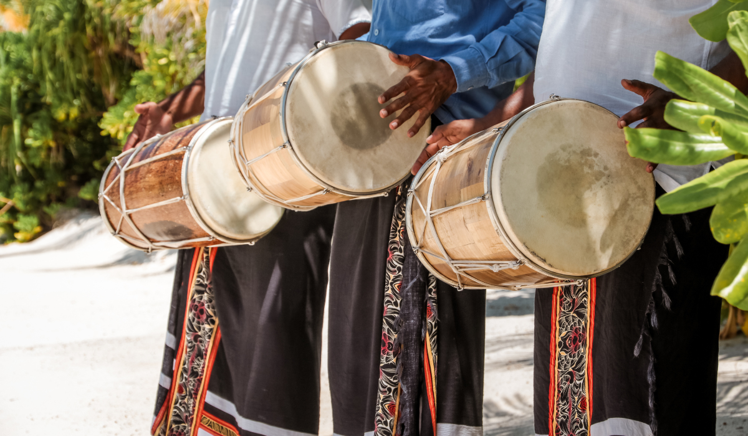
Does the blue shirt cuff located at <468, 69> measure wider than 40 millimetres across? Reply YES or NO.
YES
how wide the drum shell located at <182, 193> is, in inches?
12.4 inches
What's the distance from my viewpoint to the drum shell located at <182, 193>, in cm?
217.3 centimetres
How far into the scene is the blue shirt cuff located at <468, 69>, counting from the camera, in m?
1.923 metres
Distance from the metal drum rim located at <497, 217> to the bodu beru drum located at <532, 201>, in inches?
2.9 inches
